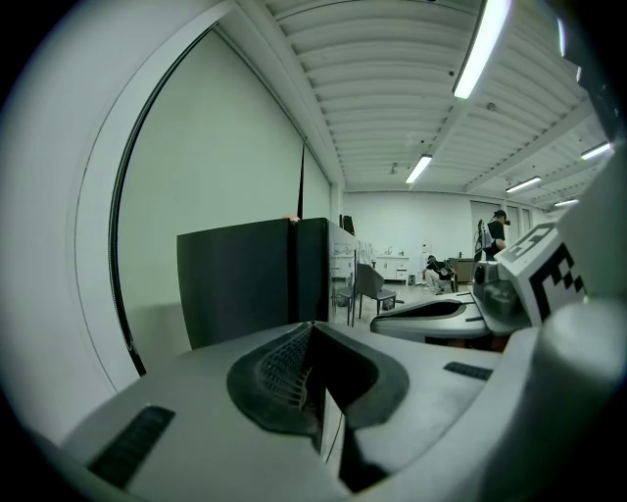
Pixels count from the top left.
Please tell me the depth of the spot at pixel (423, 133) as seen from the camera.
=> Roughly 72.4 inches from the viewpoint.
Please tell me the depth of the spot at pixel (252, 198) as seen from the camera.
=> Roughly 43.0 inches from the viewpoint.
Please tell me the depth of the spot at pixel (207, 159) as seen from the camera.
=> Roughly 25.9 inches from the viewpoint.
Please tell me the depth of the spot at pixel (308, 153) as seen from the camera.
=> Roughly 84.7 inches from the viewpoint.
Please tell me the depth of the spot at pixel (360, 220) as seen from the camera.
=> Roughly 179.4 inches from the viewpoint.
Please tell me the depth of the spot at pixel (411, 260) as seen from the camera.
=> Roughly 158.3 inches from the viewpoint.
